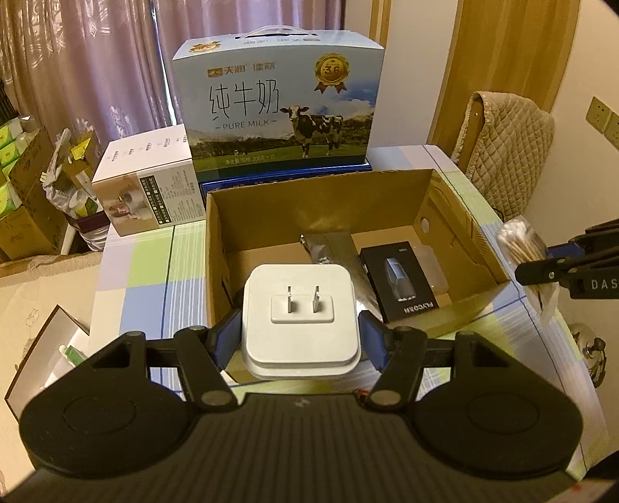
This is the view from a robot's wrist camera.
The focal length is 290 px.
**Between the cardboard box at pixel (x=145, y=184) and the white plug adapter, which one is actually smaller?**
the white plug adapter

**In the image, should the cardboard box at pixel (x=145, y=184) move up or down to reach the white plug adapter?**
down

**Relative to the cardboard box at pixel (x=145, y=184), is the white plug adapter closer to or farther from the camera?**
closer

